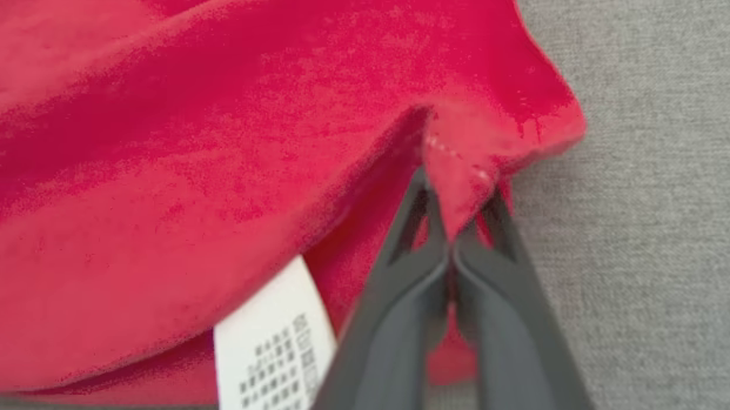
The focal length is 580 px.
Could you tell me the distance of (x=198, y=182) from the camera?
172 millimetres

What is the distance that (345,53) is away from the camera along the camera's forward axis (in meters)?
0.173

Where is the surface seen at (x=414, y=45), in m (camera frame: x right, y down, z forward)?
(0.015, -0.048, 0.169)

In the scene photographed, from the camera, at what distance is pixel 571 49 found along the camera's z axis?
177 mm

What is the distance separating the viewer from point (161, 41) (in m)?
0.173

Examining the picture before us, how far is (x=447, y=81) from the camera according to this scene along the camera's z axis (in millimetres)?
165

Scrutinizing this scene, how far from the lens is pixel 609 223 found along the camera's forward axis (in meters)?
0.144

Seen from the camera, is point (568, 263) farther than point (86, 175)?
No

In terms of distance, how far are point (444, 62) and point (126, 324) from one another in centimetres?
10.8

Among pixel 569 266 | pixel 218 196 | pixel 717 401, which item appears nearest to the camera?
pixel 717 401

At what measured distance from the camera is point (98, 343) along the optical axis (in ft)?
0.502

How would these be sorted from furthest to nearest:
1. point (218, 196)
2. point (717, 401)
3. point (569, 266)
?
point (218, 196) > point (569, 266) > point (717, 401)

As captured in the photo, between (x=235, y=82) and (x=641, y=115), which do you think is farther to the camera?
(x=235, y=82)

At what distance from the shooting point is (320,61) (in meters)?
0.174

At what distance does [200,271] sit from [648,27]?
0.497 feet

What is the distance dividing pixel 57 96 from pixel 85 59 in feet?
0.044

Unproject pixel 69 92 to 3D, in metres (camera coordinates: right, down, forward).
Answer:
(-0.086, -0.033, 0.175)

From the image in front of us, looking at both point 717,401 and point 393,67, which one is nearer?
point 717,401

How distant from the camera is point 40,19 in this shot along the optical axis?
22.2cm

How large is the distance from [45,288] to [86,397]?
0.030 metres

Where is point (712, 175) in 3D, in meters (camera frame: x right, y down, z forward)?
(0.090, -0.007, 0.142)

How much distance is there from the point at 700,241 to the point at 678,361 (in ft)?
0.098
